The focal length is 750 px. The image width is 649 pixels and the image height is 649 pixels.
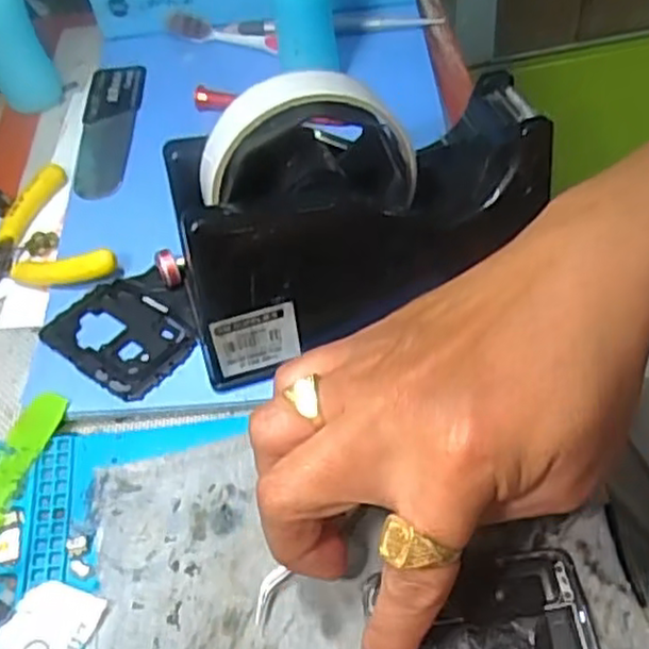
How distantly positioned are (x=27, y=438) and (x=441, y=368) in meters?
0.182

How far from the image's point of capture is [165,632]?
0.265 metres

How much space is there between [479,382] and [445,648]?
3.72 inches

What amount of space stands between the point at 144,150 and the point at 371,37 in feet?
0.560

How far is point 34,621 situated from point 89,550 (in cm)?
3.1

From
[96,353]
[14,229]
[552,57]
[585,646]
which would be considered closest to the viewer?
[585,646]

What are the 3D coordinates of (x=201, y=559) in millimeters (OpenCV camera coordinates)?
(-47, 90, 281)

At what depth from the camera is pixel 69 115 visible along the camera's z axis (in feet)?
1.550

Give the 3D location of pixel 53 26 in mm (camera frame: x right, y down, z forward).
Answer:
(-203, -222, 575)

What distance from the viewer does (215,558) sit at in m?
0.281

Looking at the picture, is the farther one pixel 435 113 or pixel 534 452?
pixel 435 113

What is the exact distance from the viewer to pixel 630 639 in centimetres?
24.9

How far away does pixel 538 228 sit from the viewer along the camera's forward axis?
0.261 metres

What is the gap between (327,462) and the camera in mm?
227

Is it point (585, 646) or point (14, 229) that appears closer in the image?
point (585, 646)

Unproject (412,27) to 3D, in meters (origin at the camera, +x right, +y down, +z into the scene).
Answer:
(0.056, -0.186, 0.482)

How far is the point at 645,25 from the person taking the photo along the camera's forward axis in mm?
1076

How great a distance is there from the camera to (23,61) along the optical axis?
45.9cm

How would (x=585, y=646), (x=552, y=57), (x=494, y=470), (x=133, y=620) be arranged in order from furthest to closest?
(x=552, y=57) → (x=133, y=620) → (x=585, y=646) → (x=494, y=470)

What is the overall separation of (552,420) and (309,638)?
4.64 inches

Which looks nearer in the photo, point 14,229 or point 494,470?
point 494,470

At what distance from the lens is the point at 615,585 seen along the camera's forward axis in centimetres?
25.9

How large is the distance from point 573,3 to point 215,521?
3.244 feet
